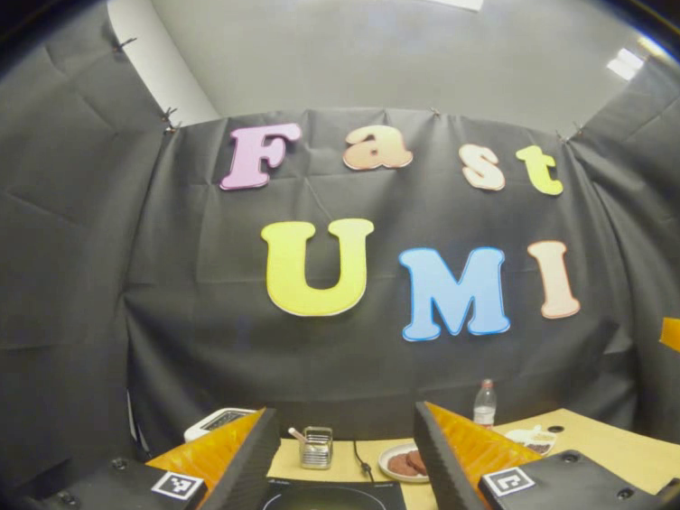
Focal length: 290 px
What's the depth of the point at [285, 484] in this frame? The camera is separated from the point at [285, 484] by 15.8 inches.
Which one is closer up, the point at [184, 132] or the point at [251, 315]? Of the point at [184, 132] and the point at [251, 315], nearest the camera position is the point at [251, 315].
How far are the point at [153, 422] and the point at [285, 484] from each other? The 3D distance between the point at [153, 422] and the point at [285, 484] comes to 24.6 inches.
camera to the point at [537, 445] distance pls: The estimated depth of the point at [537, 445] from the camera is 18.1 inches.
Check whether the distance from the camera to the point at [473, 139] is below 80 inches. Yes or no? Yes.
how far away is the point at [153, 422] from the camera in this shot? By my estimate, the point at [153, 422] is 26.8 inches from the camera.
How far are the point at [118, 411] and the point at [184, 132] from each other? The segment joining the point at [118, 411] and the point at [184, 132] has a length of 52.4 inches.
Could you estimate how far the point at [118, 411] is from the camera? The distance between the camera and the point at [118, 411] comes out to 22.4 inches.
